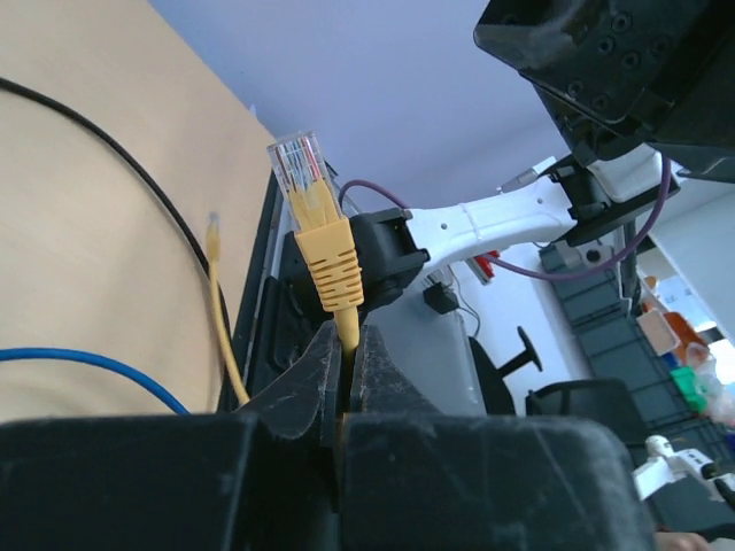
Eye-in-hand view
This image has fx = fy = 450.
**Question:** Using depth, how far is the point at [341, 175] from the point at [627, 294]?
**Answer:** 46.5 cm

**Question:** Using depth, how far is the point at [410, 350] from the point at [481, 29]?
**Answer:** 60.4 cm

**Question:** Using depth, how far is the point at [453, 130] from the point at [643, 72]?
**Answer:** 58.4 cm

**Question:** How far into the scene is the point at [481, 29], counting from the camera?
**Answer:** 14.5 cm

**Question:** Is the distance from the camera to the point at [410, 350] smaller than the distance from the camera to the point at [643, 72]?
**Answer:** No

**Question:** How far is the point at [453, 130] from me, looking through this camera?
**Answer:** 70.9 cm

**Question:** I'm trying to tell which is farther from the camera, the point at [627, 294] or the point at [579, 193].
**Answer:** The point at [627, 294]

